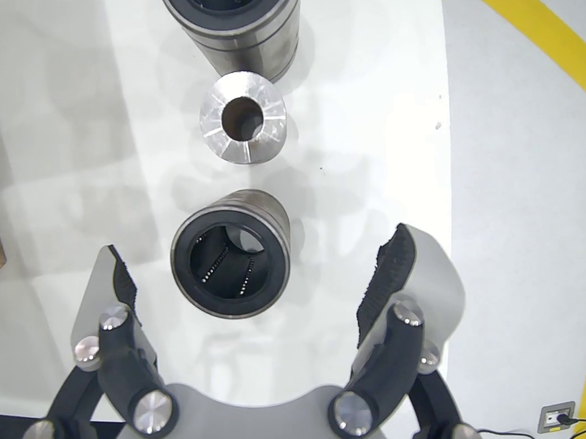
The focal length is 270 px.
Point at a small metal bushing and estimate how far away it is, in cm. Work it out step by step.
Position in the image: (243, 111)
Endpoints: (242, 71), (242, 164)
Span in the image = 164 - 71 = 93 px
Physical span: about 3.8 cm
Distance from the camera = focal length * physical span / span in the image = 270 * 3.8 / 93 = 11.0 cm
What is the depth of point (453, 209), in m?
0.70
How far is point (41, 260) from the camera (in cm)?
20.2
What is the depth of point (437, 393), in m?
0.07
